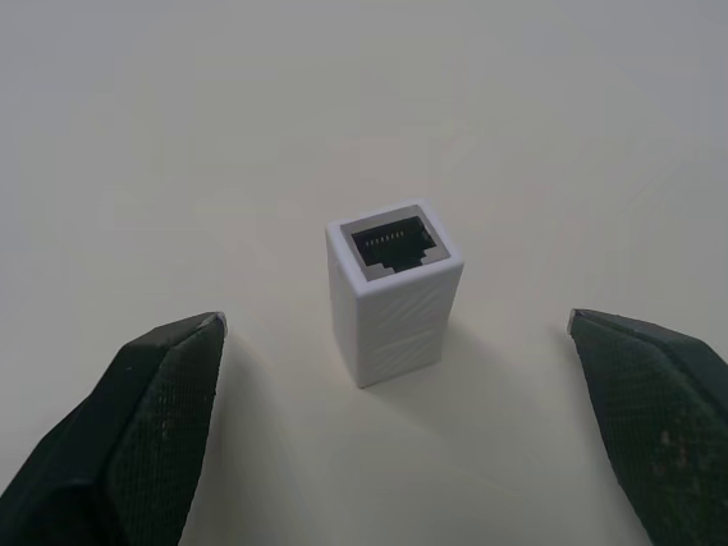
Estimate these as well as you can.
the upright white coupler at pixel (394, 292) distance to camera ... 8.2 centimetres.
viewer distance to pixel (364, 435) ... 9.8 centimetres.
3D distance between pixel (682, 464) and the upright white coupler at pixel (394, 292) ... 4.6 centimetres.
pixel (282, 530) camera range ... 8.5 centimetres.
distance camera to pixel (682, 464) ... 6.5 centimetres.
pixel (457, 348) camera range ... 10.7 centimetres.
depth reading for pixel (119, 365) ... 6.8 centimetres.
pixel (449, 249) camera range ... 8.5 centimetres.
